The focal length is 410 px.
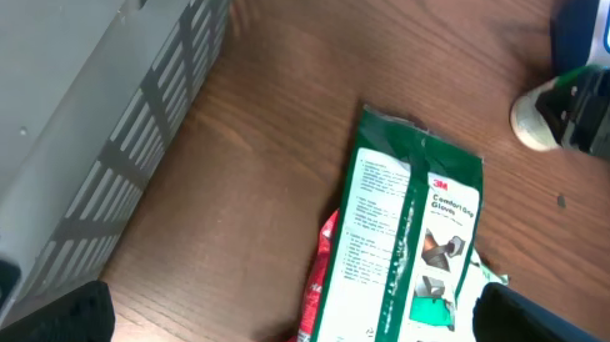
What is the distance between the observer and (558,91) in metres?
0.374

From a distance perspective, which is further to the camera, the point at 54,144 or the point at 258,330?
the point at 258,330

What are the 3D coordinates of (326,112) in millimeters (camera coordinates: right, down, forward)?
(22, -59, 414)

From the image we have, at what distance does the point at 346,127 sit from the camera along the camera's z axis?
41.6cm

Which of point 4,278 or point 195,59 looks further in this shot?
point 195,59

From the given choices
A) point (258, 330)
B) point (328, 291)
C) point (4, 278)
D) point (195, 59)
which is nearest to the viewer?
point (4, 278)

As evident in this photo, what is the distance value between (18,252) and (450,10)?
47.0 cm

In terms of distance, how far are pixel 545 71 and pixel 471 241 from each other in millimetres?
238

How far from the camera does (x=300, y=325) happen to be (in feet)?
1.098

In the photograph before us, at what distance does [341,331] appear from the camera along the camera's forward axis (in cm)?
32.8

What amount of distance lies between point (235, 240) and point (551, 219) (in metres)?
0.336

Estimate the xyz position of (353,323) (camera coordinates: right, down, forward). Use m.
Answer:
(0.038, 0.124, 0.332)

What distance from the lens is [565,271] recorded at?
1.430 feet

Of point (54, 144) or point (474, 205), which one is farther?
point (474, 205)

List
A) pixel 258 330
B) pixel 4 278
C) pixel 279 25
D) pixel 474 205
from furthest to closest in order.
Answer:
1. pixel 279 25
2. pixel 474 205
3. pixel 258 330
4. pixel 4 278

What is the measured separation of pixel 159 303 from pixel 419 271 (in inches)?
8.99

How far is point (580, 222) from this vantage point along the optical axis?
45.0 centimetres

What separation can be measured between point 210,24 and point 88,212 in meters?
0.146

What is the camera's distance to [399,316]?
34.3 cm

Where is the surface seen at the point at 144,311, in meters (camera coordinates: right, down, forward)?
(-0.140, 0.122, 0.350)

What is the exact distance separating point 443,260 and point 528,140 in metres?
0.182

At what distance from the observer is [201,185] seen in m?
0.378

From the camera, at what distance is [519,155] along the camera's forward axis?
0.450m
